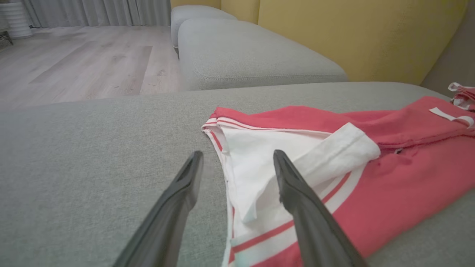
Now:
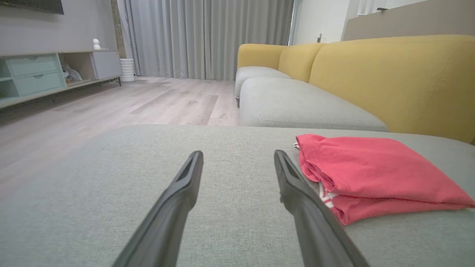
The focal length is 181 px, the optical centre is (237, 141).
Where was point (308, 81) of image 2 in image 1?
[256, 22]
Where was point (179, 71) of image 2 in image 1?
[95, 16]
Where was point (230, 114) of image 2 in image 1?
[170, 69]
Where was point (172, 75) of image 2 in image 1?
[86, 23]
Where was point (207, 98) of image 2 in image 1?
[137, 50]
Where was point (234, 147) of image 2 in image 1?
[161, 139]
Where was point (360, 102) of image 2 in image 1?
[316, 46]
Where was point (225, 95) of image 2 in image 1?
[162, 45]
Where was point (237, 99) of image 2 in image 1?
[176, 49]
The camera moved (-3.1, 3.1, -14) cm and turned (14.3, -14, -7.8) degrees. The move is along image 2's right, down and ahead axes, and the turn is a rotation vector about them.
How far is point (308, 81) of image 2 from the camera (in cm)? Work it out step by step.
In image 1: (256, 22)
Lens distortion: small
Without the rotation = (256, 22) rotated by (-14.3, 14, 7.8) degrees = (310, 80)
Shift in x = 310 - 308 = 2 px, too small to triangulate
Depth ≈ 166.2 cm
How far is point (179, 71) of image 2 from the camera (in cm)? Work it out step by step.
In image 1: (95, 16)
Lens distortion: too large to triangulate
Depth ≈ 352.3 cm
